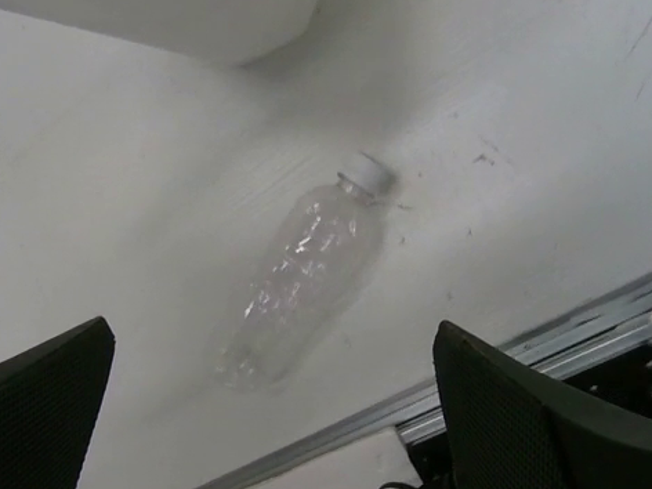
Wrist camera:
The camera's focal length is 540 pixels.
quick q: the spot at pixel (x=127, y=281) under 100 cm from the cam? (yes/no) yes
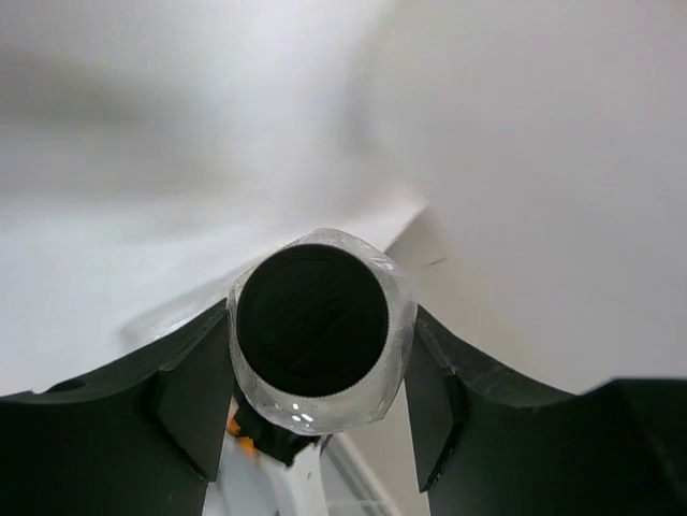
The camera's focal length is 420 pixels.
quick q: the spot at pixel (x=609, y=432) under 7.7 cm from the cam? (yes/no) yes
